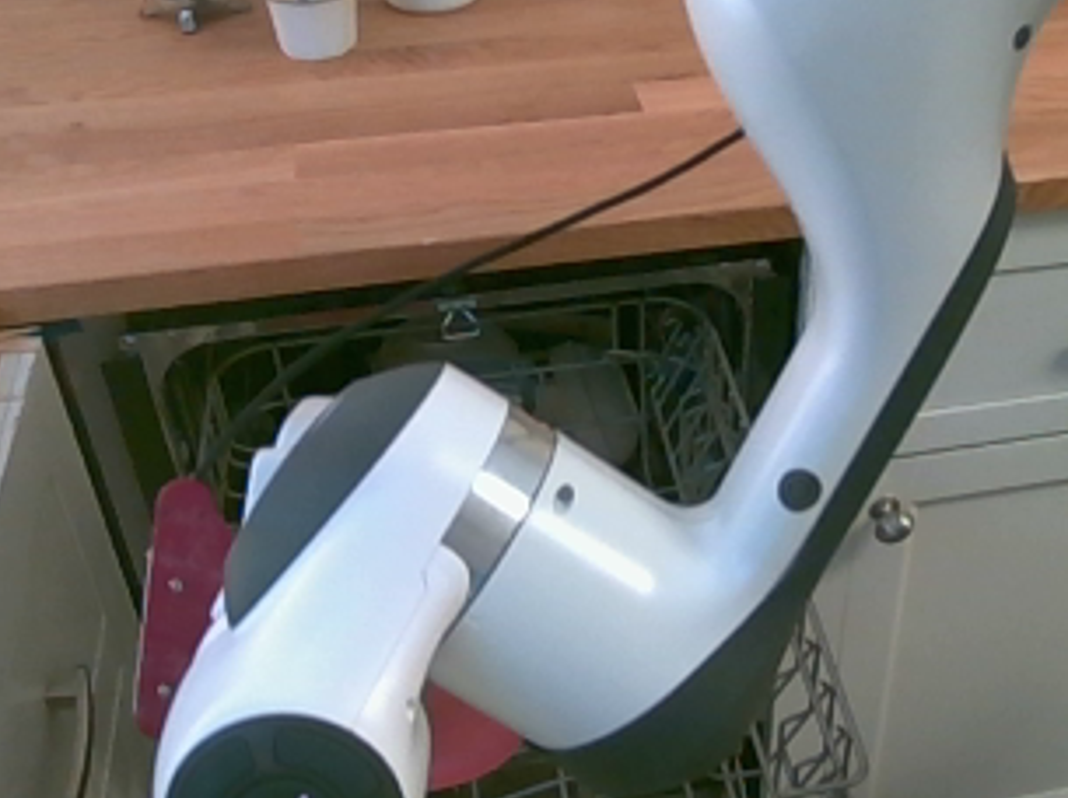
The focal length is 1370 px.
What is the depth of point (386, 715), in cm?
39.9
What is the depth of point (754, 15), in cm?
36.4
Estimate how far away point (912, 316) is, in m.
0.407
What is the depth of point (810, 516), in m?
0.436
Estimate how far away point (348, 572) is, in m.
0.413
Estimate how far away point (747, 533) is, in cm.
44.4
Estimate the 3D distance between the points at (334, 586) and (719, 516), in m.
0.131
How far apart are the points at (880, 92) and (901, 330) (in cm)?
7.6
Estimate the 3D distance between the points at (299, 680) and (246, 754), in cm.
2.4
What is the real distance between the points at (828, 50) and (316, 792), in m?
0.251
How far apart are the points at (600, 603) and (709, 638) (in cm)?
3.8
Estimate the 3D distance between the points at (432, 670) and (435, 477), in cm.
6.9
